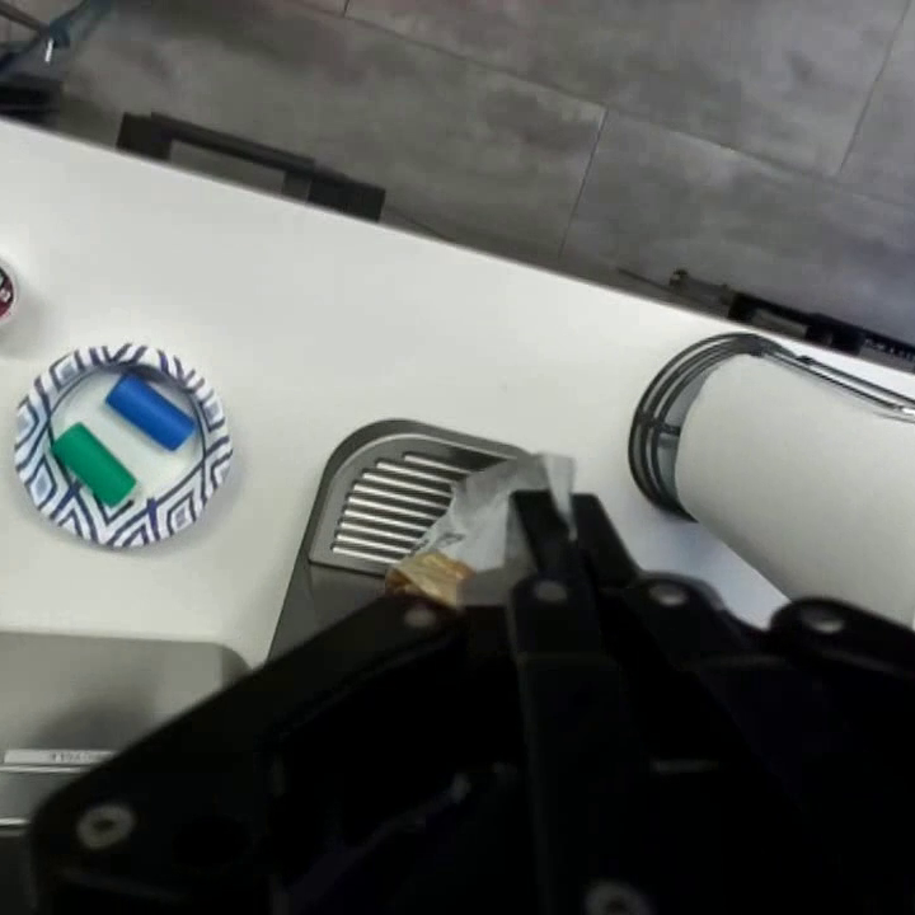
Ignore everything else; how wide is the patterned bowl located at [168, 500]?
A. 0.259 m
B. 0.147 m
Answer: B. 0.147 m
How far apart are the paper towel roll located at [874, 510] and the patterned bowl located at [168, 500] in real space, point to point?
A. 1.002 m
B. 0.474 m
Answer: B. 0.474 m
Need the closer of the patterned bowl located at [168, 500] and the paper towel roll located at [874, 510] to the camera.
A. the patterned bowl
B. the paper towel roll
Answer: B. the paper towel roll
